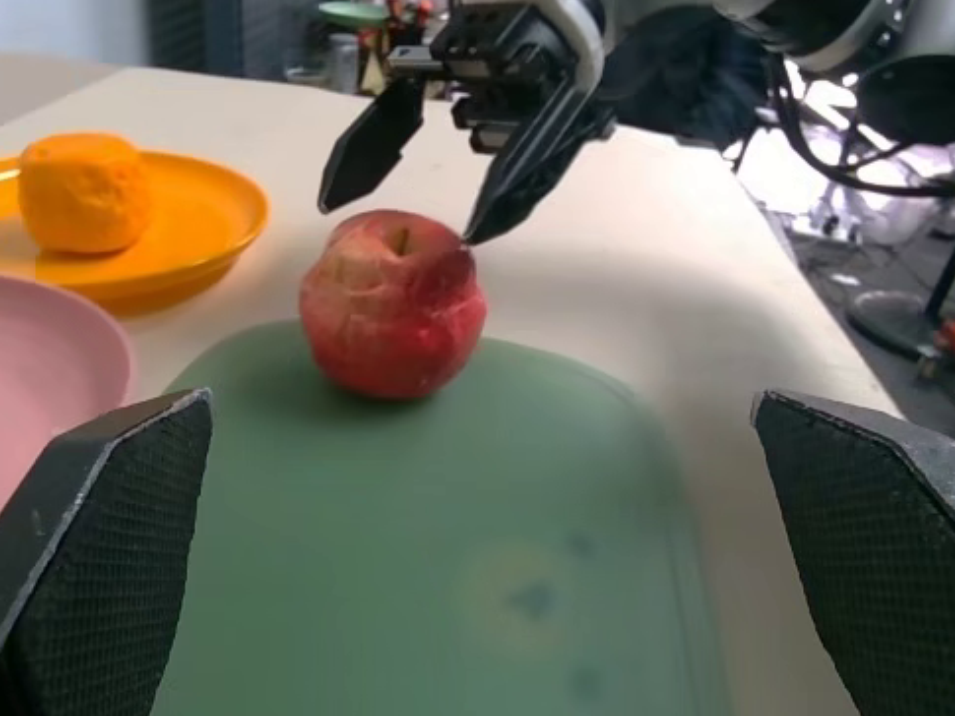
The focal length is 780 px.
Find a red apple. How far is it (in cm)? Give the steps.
Pixel: (394, 307)
Endpoints: (392, 211), (392, 398)
Size in the image = 398 − 211 = 187 px
Real size ≈ 7.6 cm
Distance = focal length × real size / size in the image = 780 × 7.6 / 187 = 31.7 cm
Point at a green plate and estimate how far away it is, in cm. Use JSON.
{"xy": [445, 620], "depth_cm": 23.2}
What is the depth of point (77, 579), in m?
0.07
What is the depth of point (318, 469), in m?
0.28
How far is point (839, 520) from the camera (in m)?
0.08
